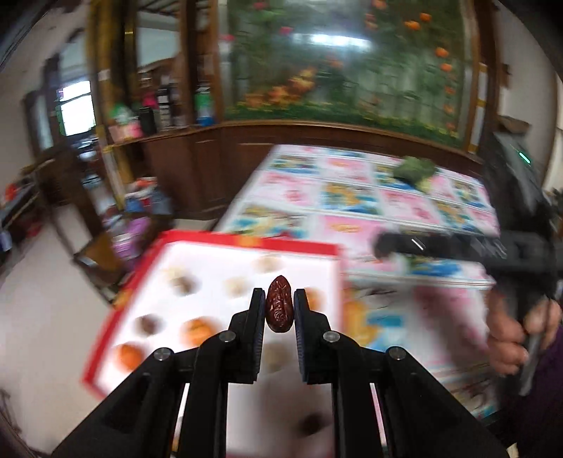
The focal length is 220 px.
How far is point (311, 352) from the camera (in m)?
0.075
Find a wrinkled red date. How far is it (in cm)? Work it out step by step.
Position in the image: (280, 304)
Endpoints: (277, 276), (280, 333)
Size in pixels = √((280 - 277)² + (333 - 276)²) = 57 px
Real size ≈ 3.3 cm
Depth = focal length × real size / size in pixels = 220 × 3.3 / 57 = 12.7 cm
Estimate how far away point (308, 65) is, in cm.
103.7
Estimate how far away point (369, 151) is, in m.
1.268
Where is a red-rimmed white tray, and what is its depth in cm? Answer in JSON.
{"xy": [211, 247], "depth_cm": 31.7}
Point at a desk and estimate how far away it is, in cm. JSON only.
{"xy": [405, 211], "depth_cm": 41.9}
